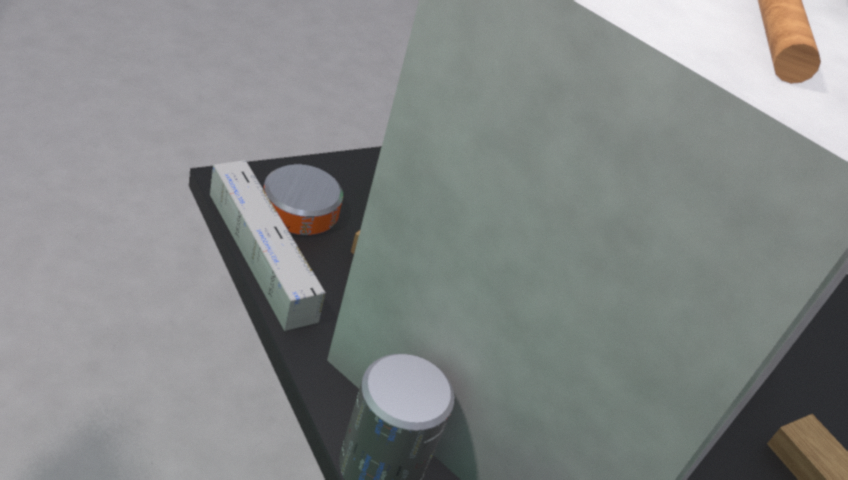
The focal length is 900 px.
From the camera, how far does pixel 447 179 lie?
649 mm

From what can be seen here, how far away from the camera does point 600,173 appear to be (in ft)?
1.840

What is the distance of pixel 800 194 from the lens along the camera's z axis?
1.582ft

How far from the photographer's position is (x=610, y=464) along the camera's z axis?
65.5cm

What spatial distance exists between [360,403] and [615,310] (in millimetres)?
218

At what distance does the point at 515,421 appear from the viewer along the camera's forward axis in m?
0.704

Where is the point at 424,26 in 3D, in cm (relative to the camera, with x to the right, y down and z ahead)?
(0.0, -14.4, 60.7)

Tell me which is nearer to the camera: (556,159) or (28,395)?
(556,159)

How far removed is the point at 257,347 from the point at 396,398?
1.133 meters

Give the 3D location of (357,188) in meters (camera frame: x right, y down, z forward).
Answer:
(-0.077, -0.060, 1.043)

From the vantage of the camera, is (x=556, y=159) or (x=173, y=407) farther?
(x=173, y=407)

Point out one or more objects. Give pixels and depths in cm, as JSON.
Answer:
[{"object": "box", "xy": [267, 245], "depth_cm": 87.5}]

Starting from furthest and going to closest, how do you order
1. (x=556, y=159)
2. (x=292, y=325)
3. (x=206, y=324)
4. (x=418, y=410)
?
(x=206, y=324) → (x=292, y=325) → (x=418, y=410) → (x=556, y=159)

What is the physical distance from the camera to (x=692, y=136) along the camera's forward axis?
1.674 ft

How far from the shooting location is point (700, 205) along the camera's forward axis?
524mm

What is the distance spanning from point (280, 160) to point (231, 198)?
0.468 feet

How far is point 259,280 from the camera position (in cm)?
89.0

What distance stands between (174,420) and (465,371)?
103.2 centimetres
